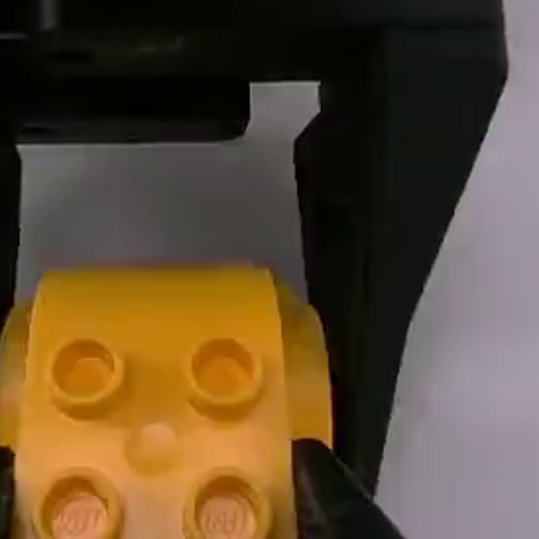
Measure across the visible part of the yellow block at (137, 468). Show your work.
True span ≈ 3.1 cm
Endpoints: (16, 468), (290, 468)
Span in pixels = 290 − 16 = 274 px
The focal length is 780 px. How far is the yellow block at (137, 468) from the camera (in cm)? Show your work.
Depth = focal length × true span / span in pixels = 780 × 3.1 / 274 = 8.8 cm
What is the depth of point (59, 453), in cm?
8.8
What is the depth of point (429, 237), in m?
0.113
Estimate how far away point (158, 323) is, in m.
0.098
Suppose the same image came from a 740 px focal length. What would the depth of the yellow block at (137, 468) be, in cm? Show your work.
Depth = focal length × true span / span in pixels = 740 × 3.1 / 274 = 8.4 cm
